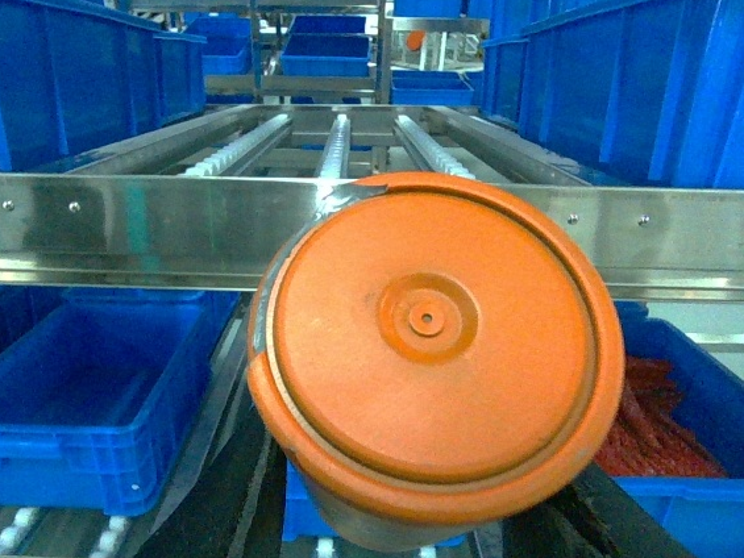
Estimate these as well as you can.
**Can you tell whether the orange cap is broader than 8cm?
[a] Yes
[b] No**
b

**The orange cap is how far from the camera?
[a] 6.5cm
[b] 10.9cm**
a

